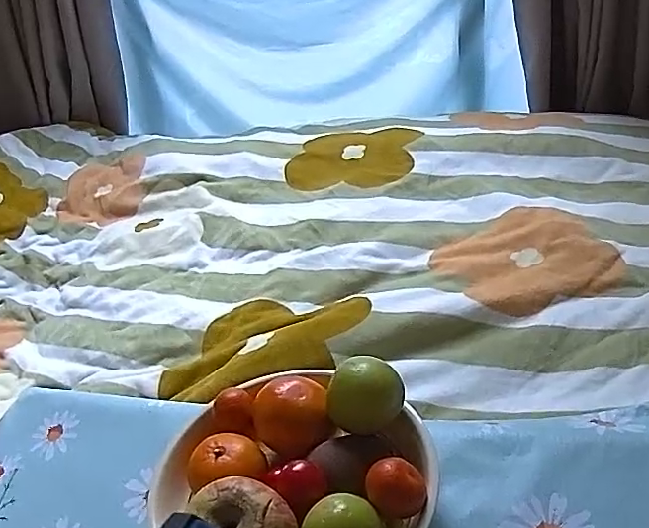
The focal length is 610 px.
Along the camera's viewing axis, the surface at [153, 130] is 70 in out.
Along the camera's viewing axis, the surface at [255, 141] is 53 in out.
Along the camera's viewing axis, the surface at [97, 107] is 66 in out.
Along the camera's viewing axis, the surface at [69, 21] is 58 in out.
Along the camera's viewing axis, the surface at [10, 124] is 63 in out.
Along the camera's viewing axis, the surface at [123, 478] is 18 in out.
